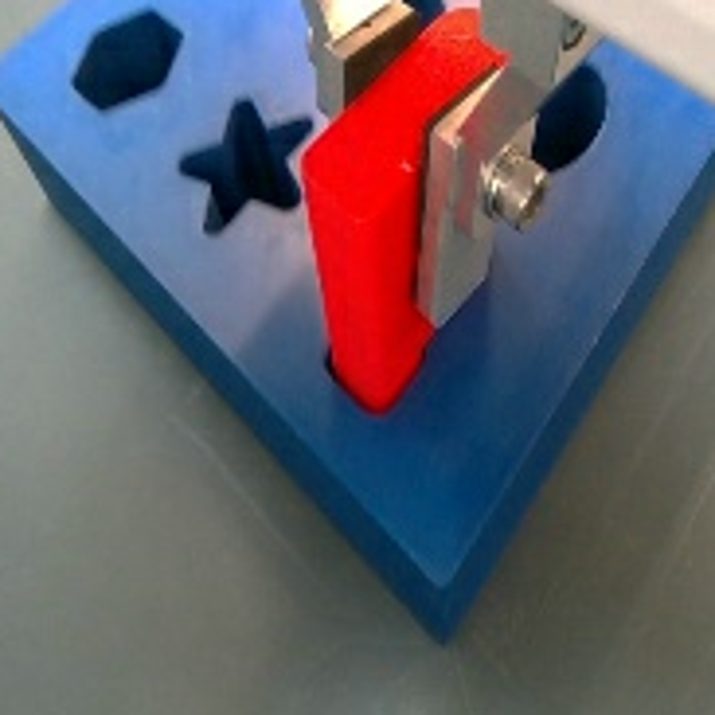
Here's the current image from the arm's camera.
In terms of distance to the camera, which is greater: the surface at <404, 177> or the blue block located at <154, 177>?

the blue block located at <154, 177>

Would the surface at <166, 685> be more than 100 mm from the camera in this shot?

yep

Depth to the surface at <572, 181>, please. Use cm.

18.3 cm

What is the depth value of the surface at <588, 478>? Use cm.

19.6 cm

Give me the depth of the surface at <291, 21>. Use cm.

22.9 cm

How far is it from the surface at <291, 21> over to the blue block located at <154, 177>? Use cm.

6.9 cm

